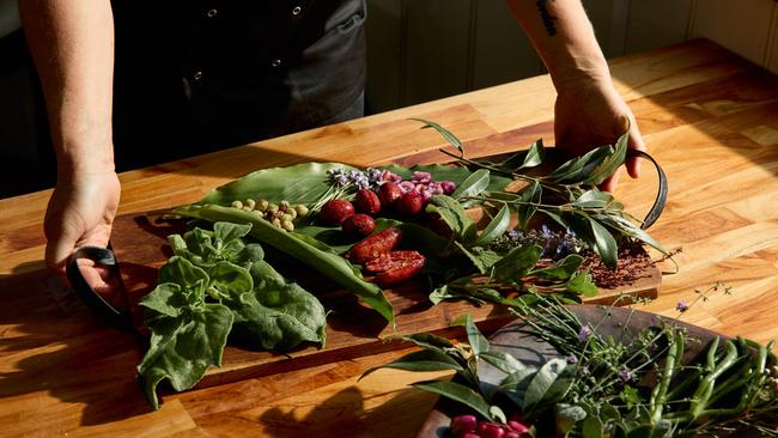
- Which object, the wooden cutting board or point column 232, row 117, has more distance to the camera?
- point column 232, row 117
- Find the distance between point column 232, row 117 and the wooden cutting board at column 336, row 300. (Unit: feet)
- about 1.6 feet
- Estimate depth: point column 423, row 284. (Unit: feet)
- about 5.5 feet
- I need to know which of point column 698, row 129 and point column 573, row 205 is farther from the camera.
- point column 698, row 129
